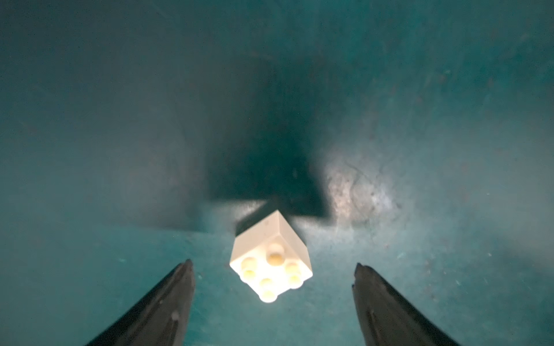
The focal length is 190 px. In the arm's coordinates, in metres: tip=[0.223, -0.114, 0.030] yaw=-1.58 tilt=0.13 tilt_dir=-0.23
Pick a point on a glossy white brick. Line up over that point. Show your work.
Glossy white brick: pixel (269, 254)
Where the gripper would land: (274, 272)
Gap right in the image ≈ -0.002 m
Gap up in the image ≈ 0.011 m
Image right, in the arm's axes = (cos(yaw), sin(yaw)) = (cos(-1.58), sin(-1.58)) = (-0.009, -1.000)
Image up, in the arm's axes = (-sin(yaw), cos(yaw)) = (1.000, -0.009)
Move = gap right × image right + gap up × image up = -0.002 × (-0.009, -1.000) + 0.011 × (1.000, -0.009) = (0.011, 0.002) m
Target = tip + move = (0.223, -0.114) + (0.011, 0.002) = (0.234, -0.112) m
Length of the move = √(0.011² + 0.002²) = 0.011 m
Already lined up (within 0.02 m)? 0.011 < 0.02, so yes
